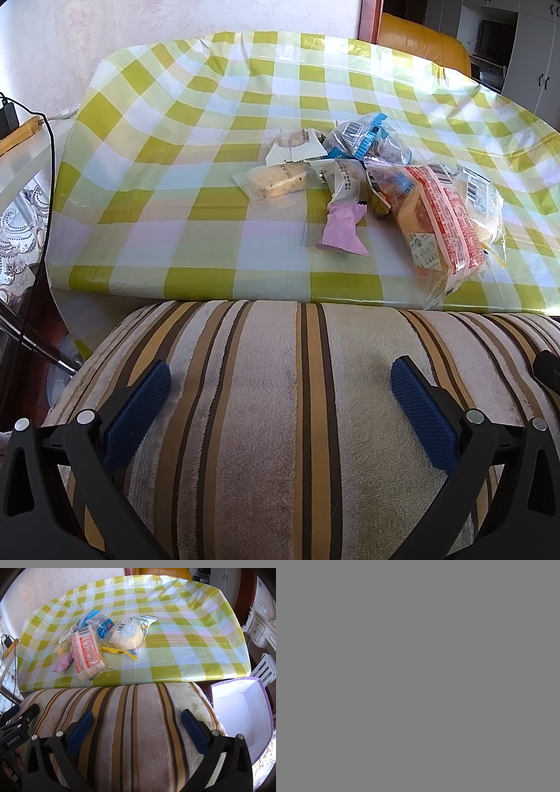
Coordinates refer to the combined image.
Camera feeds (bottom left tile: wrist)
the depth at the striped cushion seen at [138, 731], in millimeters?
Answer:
The striped cushion seen at [138, 731] sits about 92mm away.
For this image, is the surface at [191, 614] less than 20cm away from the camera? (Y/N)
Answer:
N
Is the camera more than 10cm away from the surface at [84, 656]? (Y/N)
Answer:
Y
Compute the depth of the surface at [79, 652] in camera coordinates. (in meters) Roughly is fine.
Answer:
Looks like 0.16m.
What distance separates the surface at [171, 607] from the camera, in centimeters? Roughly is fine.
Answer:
35cm.
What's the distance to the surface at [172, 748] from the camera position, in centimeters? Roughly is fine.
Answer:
Roughly 8cm.
